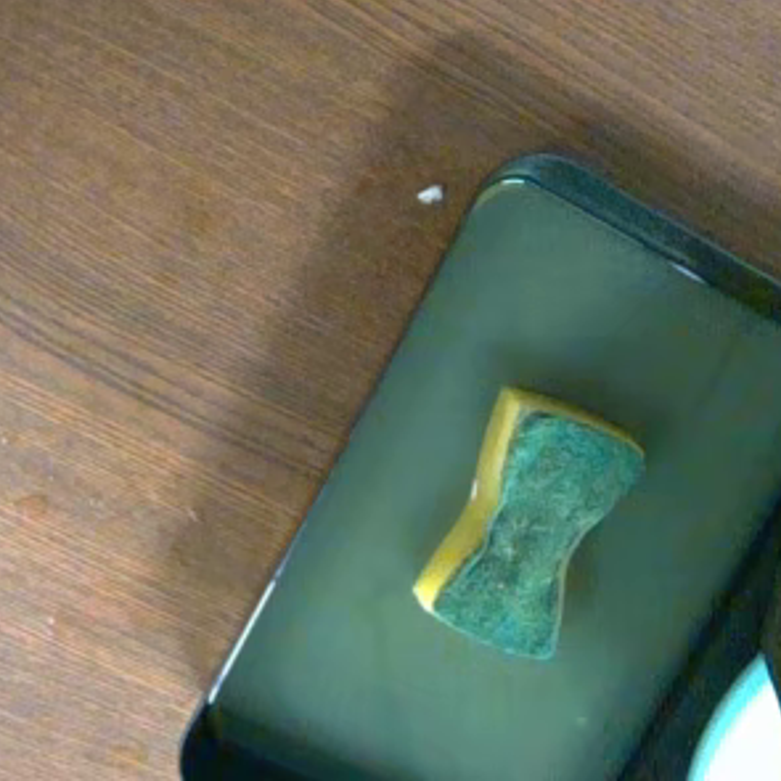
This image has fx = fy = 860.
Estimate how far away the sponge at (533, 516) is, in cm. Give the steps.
True span ~ 9.6 cm
Edges: (480, 638), (580, 410)
Span in pixels = sqrt((580 - 480)**2 + (638 - 410)**2) = 249 px
Depth = focal length * true span / span in pixels = 860 * 9.6 / 249 = 33.2 cm
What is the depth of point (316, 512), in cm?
34.7
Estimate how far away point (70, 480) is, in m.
0.340
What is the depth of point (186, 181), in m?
0.331
